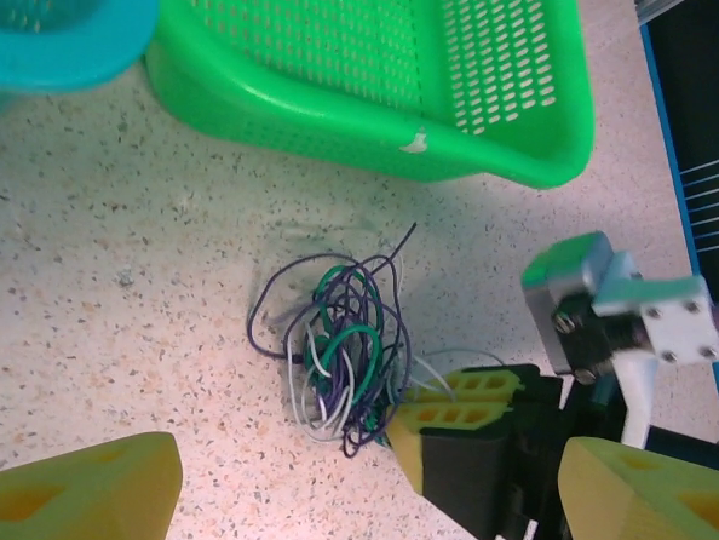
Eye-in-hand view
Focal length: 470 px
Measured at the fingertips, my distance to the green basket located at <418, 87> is 11.9 inches.
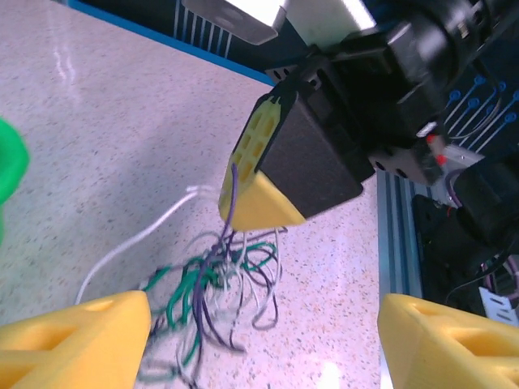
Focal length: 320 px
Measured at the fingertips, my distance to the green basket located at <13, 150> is 8.8 inches.
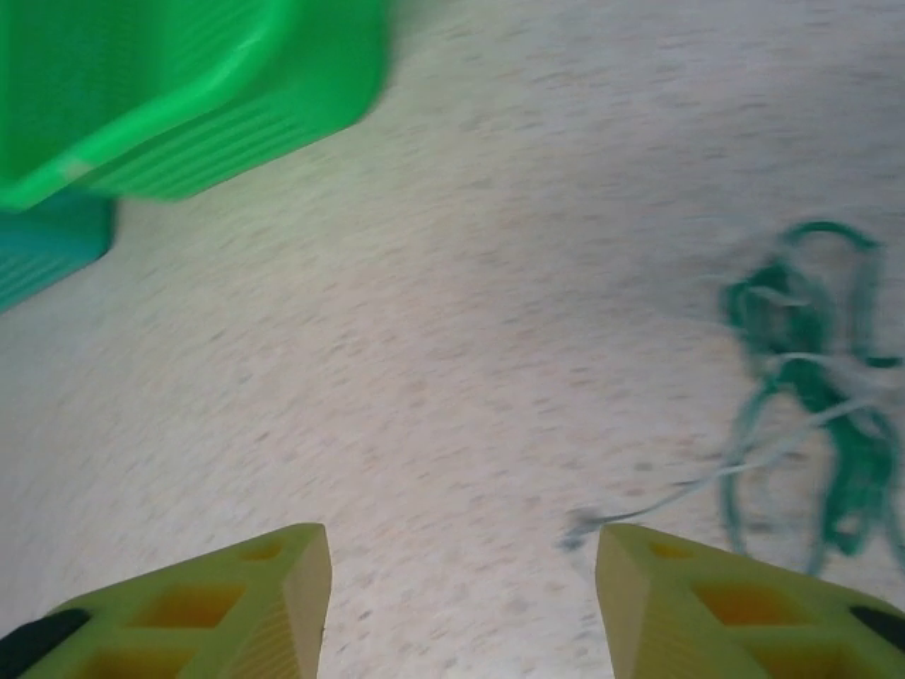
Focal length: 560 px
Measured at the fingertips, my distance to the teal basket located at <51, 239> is 15.5 inches.
